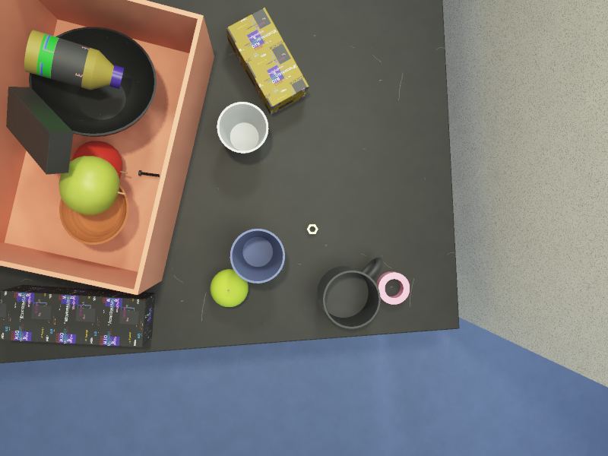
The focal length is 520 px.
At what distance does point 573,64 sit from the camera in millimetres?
630

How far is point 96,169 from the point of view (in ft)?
2.27

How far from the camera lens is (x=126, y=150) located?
0.84 metres

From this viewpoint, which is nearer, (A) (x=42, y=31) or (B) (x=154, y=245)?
(B) (x=154, y=245)

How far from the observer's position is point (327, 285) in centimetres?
79.4

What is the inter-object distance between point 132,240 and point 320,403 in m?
1.14

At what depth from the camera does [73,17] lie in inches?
31.66

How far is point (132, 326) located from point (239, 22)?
49.1cm

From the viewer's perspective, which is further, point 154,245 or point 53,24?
point 53,24

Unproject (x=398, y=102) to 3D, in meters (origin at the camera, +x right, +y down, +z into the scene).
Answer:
(0.161, -0.215, 0.883)

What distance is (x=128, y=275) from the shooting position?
787 mm

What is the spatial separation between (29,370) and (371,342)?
1.13m

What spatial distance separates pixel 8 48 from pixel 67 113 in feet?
0.36

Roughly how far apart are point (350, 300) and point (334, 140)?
27.1cm

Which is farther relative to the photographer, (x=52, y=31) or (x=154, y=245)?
(x=52, y=31)

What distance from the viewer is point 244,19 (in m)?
0.80

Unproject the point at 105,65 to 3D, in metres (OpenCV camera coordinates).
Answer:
(-0.271, -0.221, 0.705)

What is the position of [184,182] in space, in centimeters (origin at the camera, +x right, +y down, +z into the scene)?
(-19.6, -7.4, 84.9)

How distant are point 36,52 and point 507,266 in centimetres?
74.7

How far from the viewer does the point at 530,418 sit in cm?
183.0

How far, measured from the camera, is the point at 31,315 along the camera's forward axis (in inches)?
30.10
